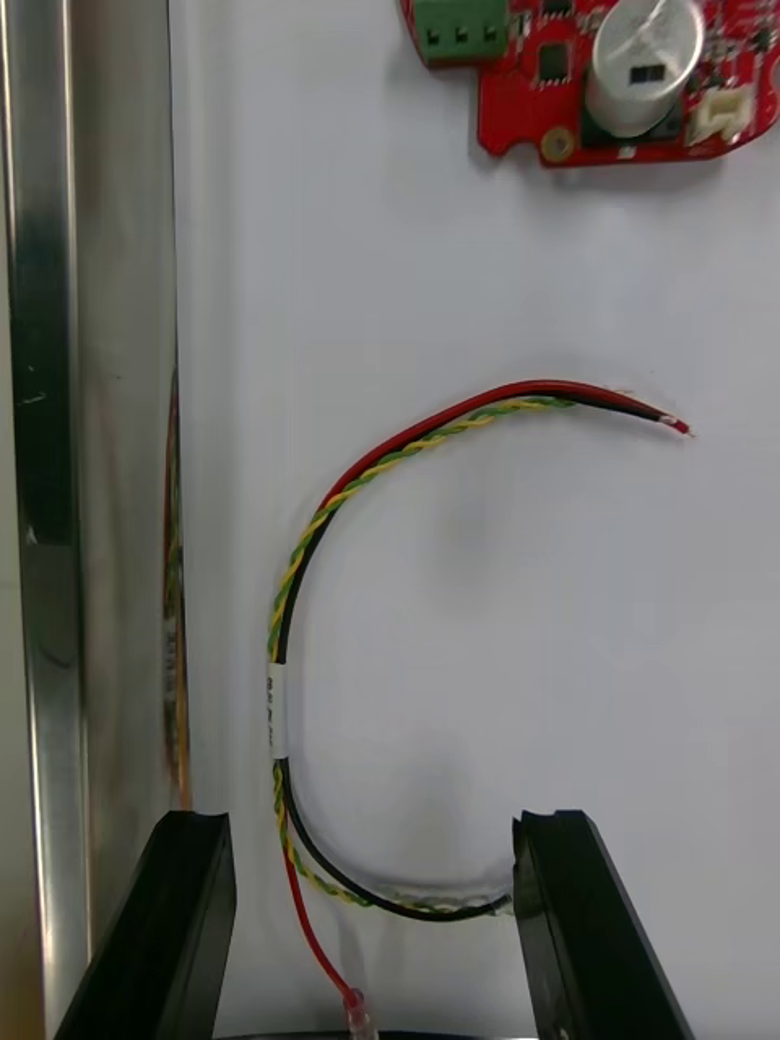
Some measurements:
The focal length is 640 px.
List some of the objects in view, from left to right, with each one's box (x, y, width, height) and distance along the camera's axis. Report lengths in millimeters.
- multicolored wire harness: [268, 380, 423, 629]; 155 mm
- red circuit board: [476, 0, 304, 167]; 106 mm

